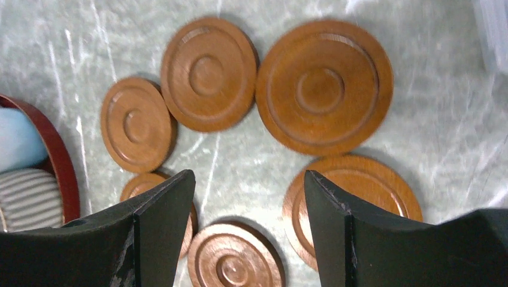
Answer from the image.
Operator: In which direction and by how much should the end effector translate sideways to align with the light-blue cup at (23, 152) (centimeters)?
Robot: Left 30.1 centimeters
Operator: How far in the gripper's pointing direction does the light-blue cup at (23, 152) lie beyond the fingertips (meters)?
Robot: 0.122 meters
